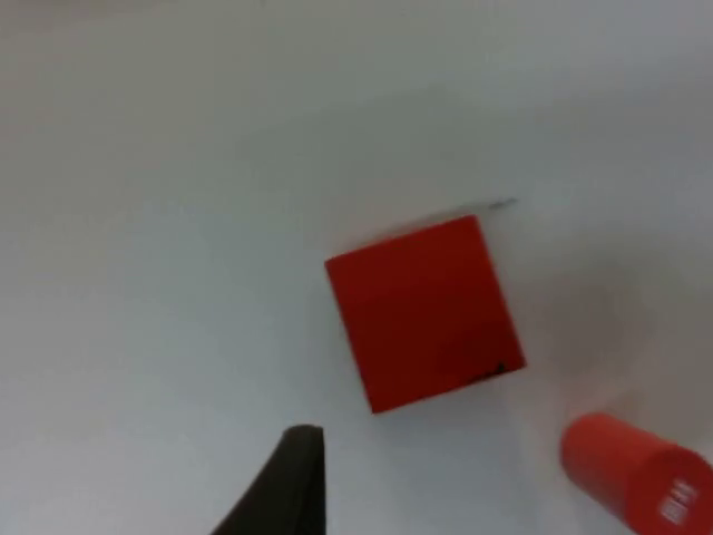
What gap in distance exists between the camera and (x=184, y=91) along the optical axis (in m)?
0.263

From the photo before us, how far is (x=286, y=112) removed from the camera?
26.4 cm

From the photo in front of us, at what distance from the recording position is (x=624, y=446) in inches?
8.47

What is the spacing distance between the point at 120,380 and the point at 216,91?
0.116 meters

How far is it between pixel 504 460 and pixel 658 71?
0.164 meters

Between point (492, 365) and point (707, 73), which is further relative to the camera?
point (707, 73)

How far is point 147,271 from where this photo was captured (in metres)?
0.259

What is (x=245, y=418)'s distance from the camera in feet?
0.843

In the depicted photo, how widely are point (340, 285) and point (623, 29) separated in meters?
0.160

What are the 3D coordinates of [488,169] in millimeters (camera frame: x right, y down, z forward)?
(52, -46, 266)

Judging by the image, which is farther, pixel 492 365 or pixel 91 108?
pixel 91 108

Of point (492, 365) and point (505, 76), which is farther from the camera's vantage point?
point (505, 76)

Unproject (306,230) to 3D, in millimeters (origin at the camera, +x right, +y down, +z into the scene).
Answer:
(-19, -22, 262)

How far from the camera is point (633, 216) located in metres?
0.267

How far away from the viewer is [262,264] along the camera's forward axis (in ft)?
0.855

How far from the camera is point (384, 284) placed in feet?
0.704

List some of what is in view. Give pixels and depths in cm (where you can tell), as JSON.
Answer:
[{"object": "cylinder", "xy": [633, 473], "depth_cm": 20.0}, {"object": "cube", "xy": [423, 313]}]

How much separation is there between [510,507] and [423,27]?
0.619 feet
